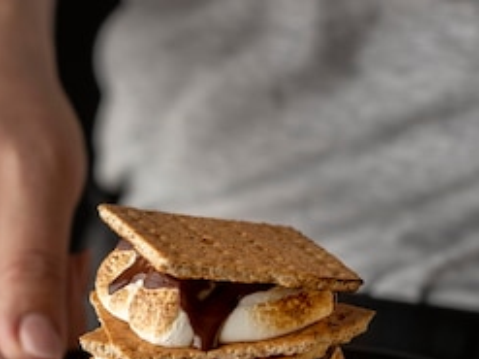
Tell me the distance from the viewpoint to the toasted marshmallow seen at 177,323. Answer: 25.2 inches, roughly.
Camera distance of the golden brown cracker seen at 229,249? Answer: Close to 25.3 inches.
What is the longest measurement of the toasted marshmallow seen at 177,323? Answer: About 2.6 inches, I think.
